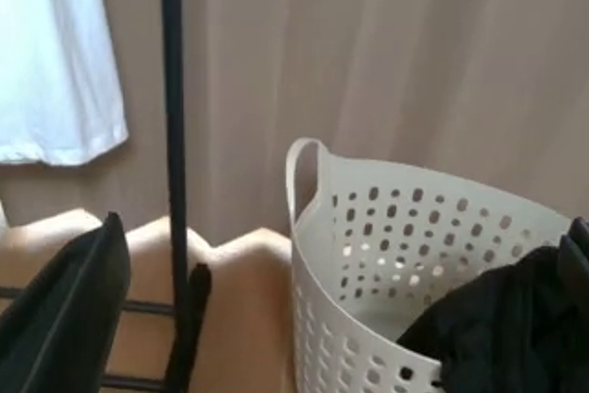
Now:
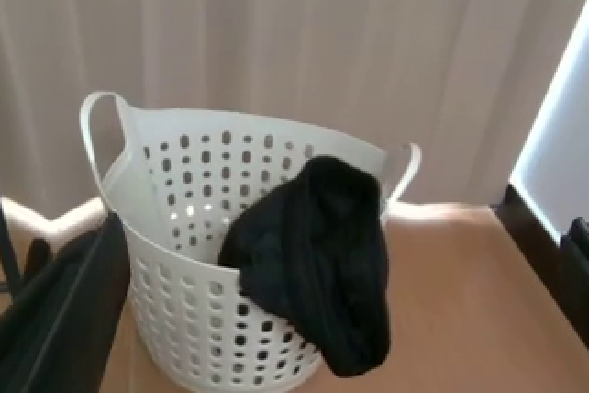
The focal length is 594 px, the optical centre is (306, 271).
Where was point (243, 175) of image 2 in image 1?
[425, 234]
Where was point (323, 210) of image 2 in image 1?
[537, 306]
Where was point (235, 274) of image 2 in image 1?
[435, 366]
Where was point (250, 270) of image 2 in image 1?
[453, 366]
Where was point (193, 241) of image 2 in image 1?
[358, 293]
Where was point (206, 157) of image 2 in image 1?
[392, 211]
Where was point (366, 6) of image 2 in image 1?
out of view
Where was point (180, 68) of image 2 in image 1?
[376, 114]
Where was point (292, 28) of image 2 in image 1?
[504, 86]
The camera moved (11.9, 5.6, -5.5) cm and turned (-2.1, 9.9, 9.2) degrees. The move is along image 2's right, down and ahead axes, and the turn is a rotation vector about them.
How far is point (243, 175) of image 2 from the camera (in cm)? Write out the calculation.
In image 1: (425, 234)
Lens distortion: small
Corrected for the turn = (425, 234) rotated by (2.1, -9.9, -9.2) degrees = (312, 203)
Disparity in x = 312 - 243 = 69 px
Pixels from centre = 312 - 306 = 6 px
Depth = (focal length · move right - pixels from centre · move ahead) / disparity = (594 · 11.9 - 6 · (-5.5)) / 69 = (7068.6 - (-33)) / 69 = 7101.6 / 69 = 102.9 cm
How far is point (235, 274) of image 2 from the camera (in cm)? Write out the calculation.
In image 1: (435, 366)
Lens distortion: small
Corrected for the turn = (435, 366) rotated by (2.1, -9.9, -9.2) degrees = (342, 329)
Disparity in x = 342 - 235 = 107 px
Pixels from centre = 342 - 306 = 36 px
Depth = (focal length · move right - pixels from centre · move ahead) / disparity = (594 · 11.9 - 36 · (-5.5)) / 107 = (7068.6 - (-198)) / 107 = 7266.6 / 107 = 67.9 cm
